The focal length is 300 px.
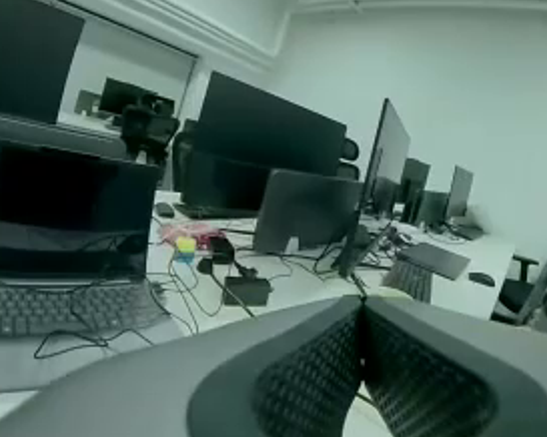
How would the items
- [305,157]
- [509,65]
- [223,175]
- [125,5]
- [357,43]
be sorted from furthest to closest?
[357,43], [125,5], [509,65], [305,157], [223,175]

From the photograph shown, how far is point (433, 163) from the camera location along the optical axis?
2.337 m

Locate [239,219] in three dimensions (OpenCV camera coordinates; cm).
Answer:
(-12.5, 0.5, 114.5)

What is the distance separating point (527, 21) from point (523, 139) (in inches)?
43.95

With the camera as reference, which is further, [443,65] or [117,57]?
[117,57]

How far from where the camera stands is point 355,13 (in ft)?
9.002

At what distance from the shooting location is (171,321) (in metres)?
0.496

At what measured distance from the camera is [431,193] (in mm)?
1666

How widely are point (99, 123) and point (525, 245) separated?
367.4 centimetres

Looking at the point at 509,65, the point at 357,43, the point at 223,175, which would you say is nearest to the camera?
the point at 223,175

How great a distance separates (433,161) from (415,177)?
2.142 ft

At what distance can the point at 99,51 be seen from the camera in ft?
8.650

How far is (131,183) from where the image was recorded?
529 millimetres

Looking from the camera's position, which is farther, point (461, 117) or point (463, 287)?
point (461, 117)

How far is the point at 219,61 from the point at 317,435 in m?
3.822

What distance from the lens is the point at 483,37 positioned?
1900mm

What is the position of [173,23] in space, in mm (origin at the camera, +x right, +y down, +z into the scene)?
(-1096, -1858, 2659)

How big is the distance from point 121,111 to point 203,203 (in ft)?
7.613

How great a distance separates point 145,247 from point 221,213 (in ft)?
1.715

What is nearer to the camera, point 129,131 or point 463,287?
point 463,287

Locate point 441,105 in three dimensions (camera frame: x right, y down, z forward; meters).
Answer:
(1.460, -0.980, 2.241)

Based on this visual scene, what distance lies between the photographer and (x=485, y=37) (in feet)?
6.202

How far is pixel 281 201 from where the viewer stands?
840mm
